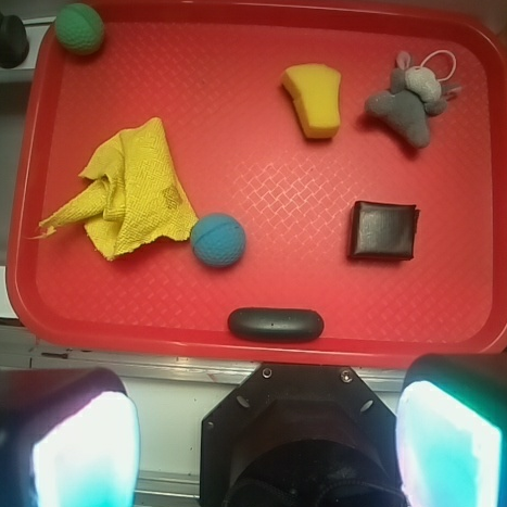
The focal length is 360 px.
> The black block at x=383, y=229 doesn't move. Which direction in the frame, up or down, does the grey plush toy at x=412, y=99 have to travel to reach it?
down
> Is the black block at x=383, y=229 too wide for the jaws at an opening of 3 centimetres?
yes
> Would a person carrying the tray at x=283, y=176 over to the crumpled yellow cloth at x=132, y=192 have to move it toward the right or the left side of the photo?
left
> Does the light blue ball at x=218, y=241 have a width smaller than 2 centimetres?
no
